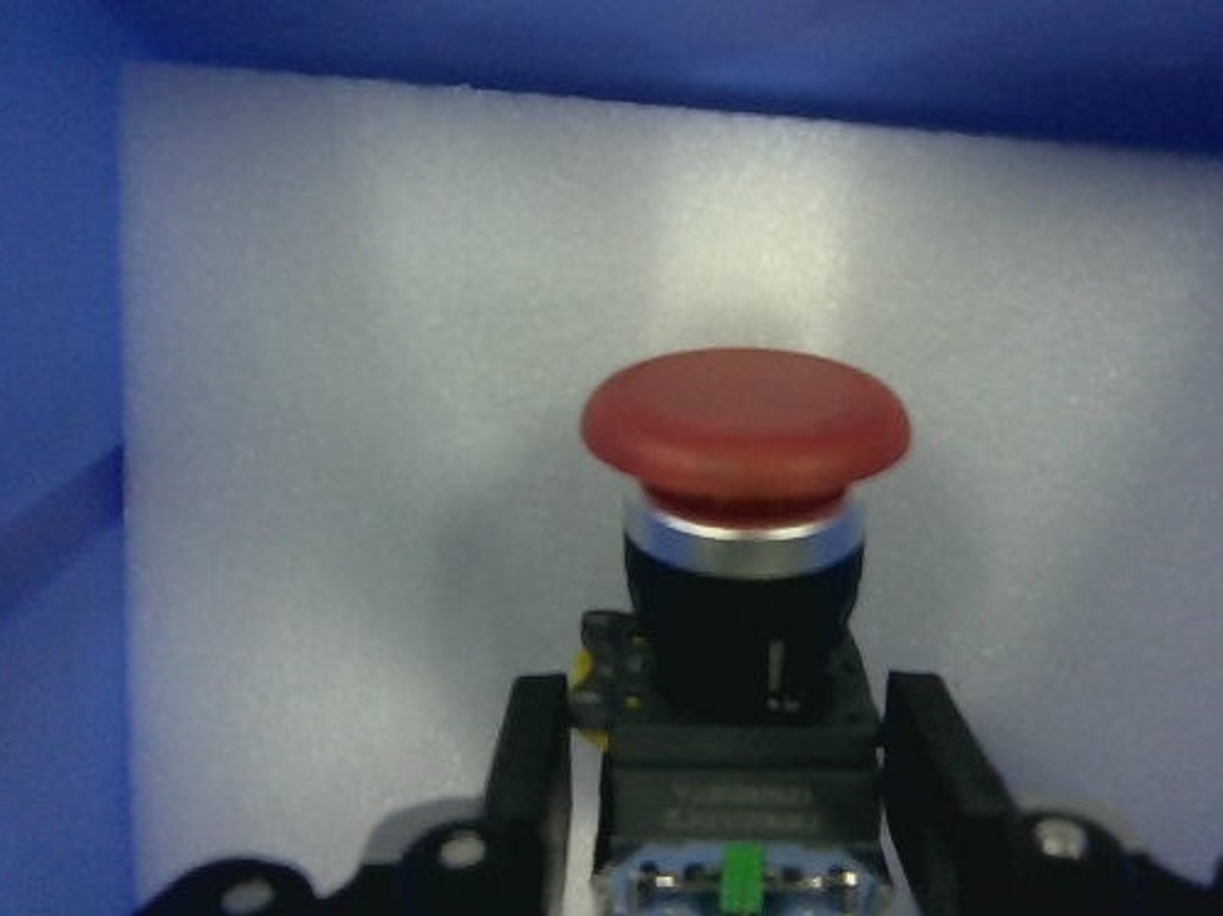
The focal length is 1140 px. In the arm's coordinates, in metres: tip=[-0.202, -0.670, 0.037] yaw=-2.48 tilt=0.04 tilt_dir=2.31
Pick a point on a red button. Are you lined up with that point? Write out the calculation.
Red button: at (738, 436)
Where the gripper would land: (725, 741)
Error right in the picture ≈ -0.001 m
Error up in the picture ≈ 0.051 m
Picture right, in the arm's axes = (cos(yaw), sin(yaw)) = (cos(-2.48), sin(-2.48)) = (-0.789, -0.614)
Picture up, in the arm's axes = (-sin(yaw), cos(yaw)) = (0.614, -0.789)
Move = error right × picture right + error up × picture up = -0.001 × (-0.789, -0.614) + 0.051 × (0.614, -0.789) = (0.032, -0.040) m
Target = tip + move = (-0.202, -0.670) + (0.032, -0.040) = (-0.170, -0.710) m
Distance to move = √(0.032² + (-0.040)²) = 0.051 m
Lined up (within 0.02 m)? 0.051 ≥ 0.02, so no
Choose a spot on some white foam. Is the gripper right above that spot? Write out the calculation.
White foam: at (389, 282)
Where the gripper would land: (725, 741)
Error right in the picture ≈ -0.045 m
Error up in the picture ≈ 0.066 m
Picture right, in the arm's axes = (cos(yaw), sin(yaw)) = (cos(-2.48), sin(-2.48)) = (-0.789, -0.614)
Picture up, in the arm's axes = (-sin(yaw), cos(yaw)) = (0.614, -0.789)
Move = error right × picture right + error up × picture up = -0.045 × (-0.789, -0.614) + 0.066 × (0.614, -0.789) = (0.076, -0.024) m
Target = tip + move = (-0.202, -0.670) + (0.076, -0.024) = (-0.126, -0.694) m
Distance to move = √(0.076² + (-0.024)²) = 0.080 m
Lined up (within 0.02 m)? 0.080 ≥ 0.02, so no
